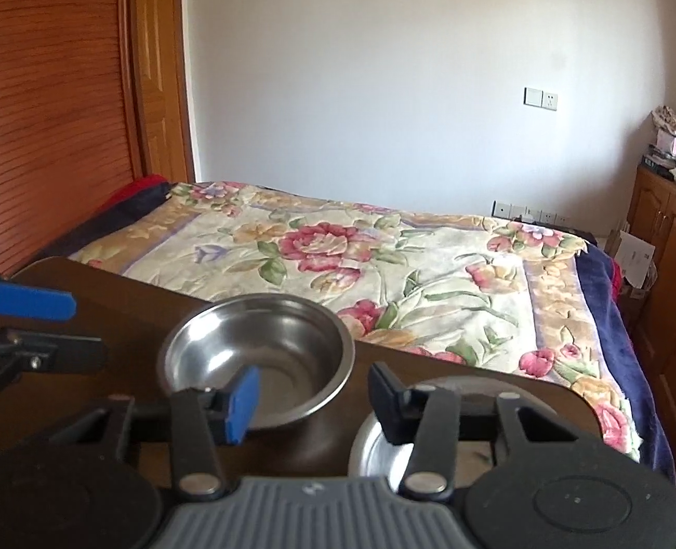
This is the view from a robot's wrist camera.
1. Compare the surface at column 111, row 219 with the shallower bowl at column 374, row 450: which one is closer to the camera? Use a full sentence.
From the camera's viewpoint, the closer of the surface at column 111, row 219 and the shallower bowl at column 374, row 450 is the shallower bowl at column 374, row 450.
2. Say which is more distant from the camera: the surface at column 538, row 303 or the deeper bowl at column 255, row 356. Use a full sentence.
Of the surface at column 538, row 303 and the deeper bowl at column 255, row 356, the one sitting further away is the surface at column 538, row 303.
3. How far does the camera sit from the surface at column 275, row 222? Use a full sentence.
The surface at column 275, row 222 appears at a camera distance of 45.2 inches.
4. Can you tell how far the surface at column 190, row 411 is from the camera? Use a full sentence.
From the lens, the surface at column 190, row 411 is about 3.0 inches away.
